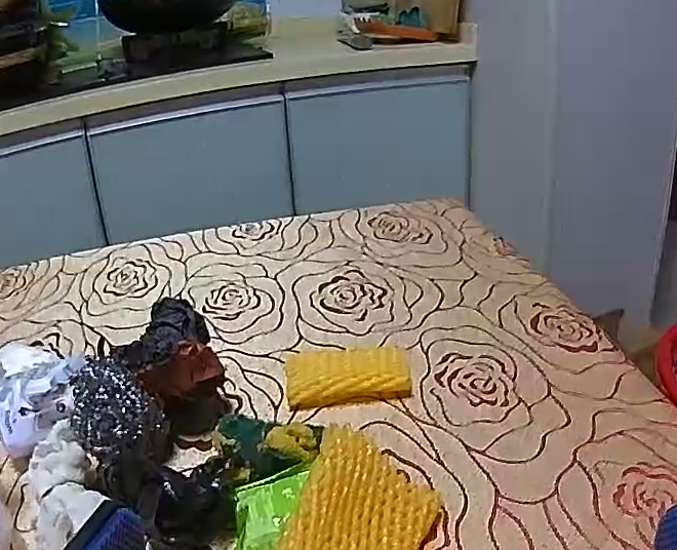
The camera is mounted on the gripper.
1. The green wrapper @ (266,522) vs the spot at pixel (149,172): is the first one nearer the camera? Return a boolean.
True
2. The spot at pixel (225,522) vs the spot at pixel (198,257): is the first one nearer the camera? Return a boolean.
True
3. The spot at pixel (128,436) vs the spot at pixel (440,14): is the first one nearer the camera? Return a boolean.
True
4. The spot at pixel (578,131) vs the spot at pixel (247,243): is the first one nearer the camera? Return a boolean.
False
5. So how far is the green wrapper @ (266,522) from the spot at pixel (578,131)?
Roughly 951 mm.
